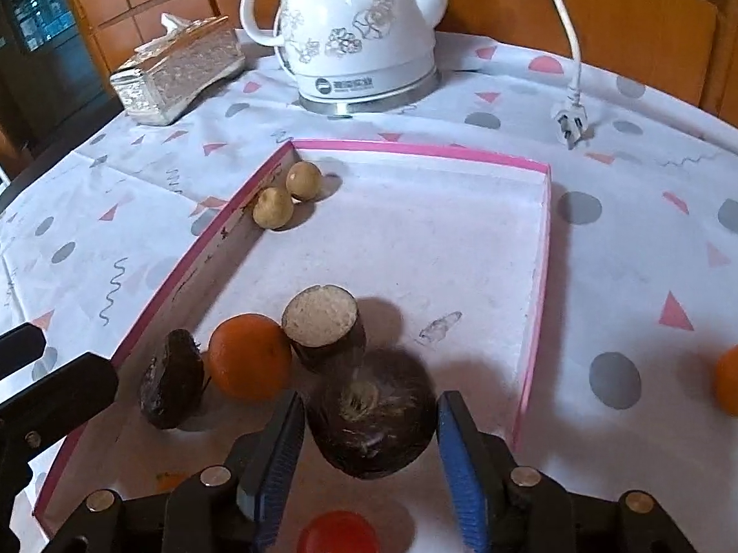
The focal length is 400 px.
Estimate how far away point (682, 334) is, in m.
0.168
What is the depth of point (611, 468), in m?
0.137
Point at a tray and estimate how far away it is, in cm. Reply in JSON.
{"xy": [436, 238], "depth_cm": 22.8}
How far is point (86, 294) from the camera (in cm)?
26.0
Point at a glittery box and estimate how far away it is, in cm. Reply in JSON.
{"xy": [168, 72], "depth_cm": 40.7}
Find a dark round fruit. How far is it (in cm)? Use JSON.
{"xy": [372, 415], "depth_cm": 10.4}
